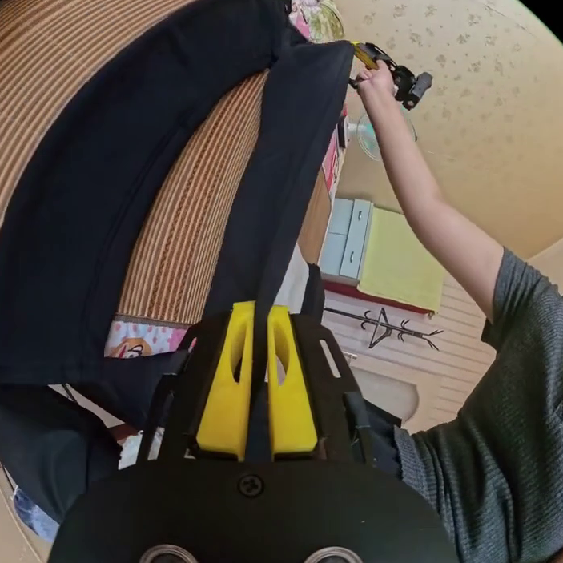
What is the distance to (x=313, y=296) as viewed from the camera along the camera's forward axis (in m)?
0.874

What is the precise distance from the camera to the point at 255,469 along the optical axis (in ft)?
0.144

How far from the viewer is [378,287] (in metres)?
2.065

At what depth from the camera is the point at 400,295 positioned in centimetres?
201.7

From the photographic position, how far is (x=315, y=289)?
35.29 inches

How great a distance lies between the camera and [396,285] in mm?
2034

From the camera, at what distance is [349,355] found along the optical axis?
227.7cm

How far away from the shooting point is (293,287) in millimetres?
734

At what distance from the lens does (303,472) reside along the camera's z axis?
0.044 m

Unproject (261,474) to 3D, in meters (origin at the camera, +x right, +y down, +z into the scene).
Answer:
(-0.004, 0.048, 0.043)
